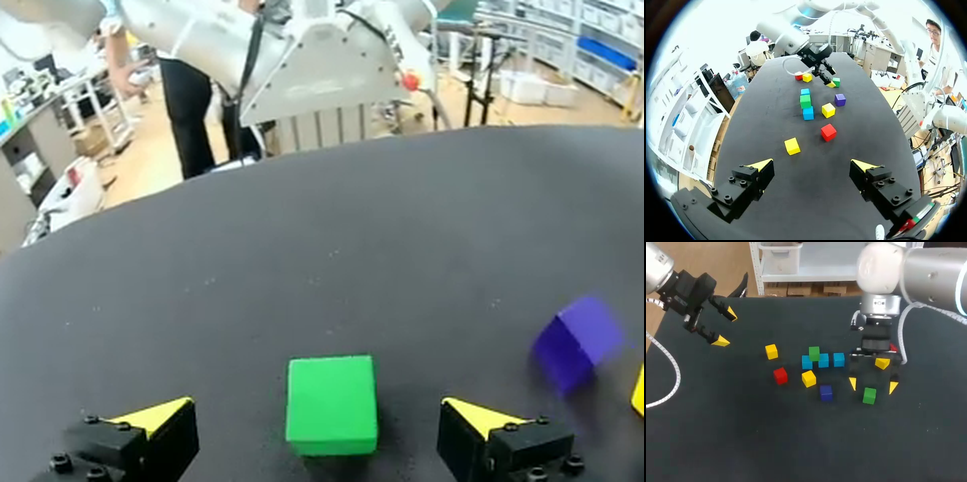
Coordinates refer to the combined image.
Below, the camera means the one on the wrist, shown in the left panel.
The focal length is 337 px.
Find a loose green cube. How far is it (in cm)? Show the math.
Position in the image: (332, 403)
Endpoints: (285, 407), (376, 404)
Size in pixels = sqrt((376 - 285)**2 + (407 - 404)**2) = 91 px
True size ~ 3.0 cm
Distance = focal length * true size / size in pixels = 337 * 3.0 / 91 = 11.1 cm
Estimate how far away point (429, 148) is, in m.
0.258
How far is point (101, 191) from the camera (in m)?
1.699
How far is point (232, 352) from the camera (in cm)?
15.4
